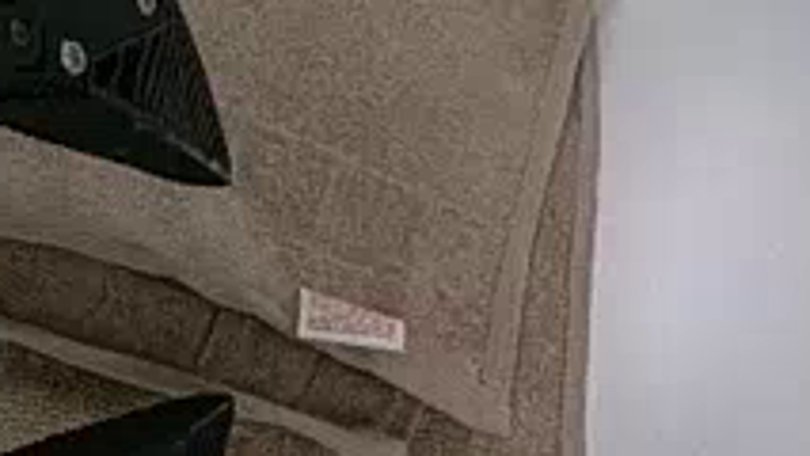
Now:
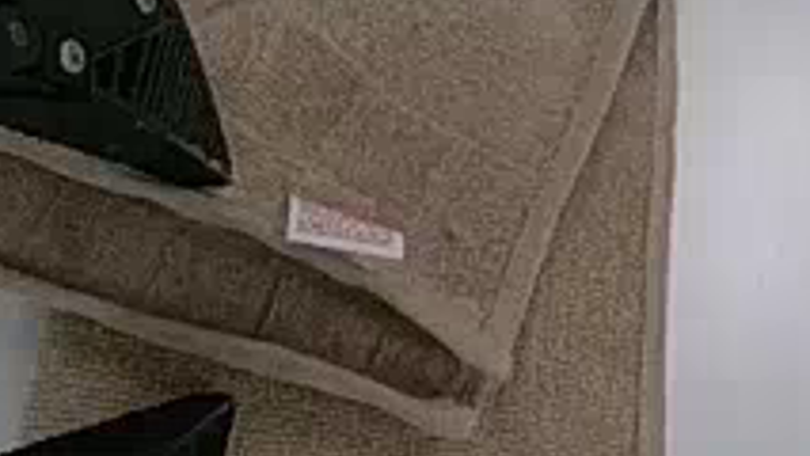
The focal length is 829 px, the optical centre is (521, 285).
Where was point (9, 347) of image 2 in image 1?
out of view
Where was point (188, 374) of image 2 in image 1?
[120, 400]
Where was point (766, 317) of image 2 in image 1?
[679, 353]
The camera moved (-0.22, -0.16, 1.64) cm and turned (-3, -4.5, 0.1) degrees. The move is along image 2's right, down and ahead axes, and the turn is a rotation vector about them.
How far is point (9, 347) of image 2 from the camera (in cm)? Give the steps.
In image 1: out of view, so can't triangulate
Estimated depth ≈ 19.2 cm
